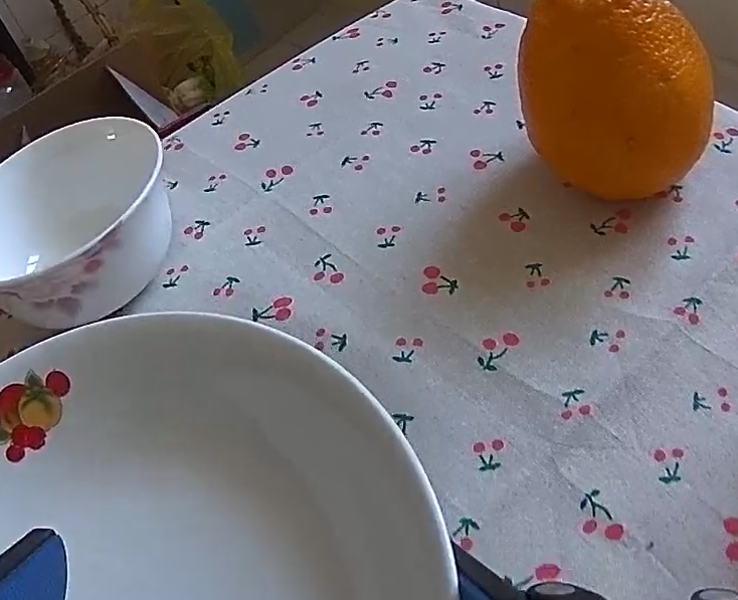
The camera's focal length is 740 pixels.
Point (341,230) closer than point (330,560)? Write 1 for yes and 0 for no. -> 0
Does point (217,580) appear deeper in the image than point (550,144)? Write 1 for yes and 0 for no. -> 0
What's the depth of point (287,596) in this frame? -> The depth is 14.4 cm.
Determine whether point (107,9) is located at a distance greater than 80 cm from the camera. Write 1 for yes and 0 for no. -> 1
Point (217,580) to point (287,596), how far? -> That's roughly 1.7 cm.
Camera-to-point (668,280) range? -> About 26.7 cm.
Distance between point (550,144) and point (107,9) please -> Close to 163.8 cm.
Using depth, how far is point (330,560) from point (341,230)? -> Close to 19.9 cm.
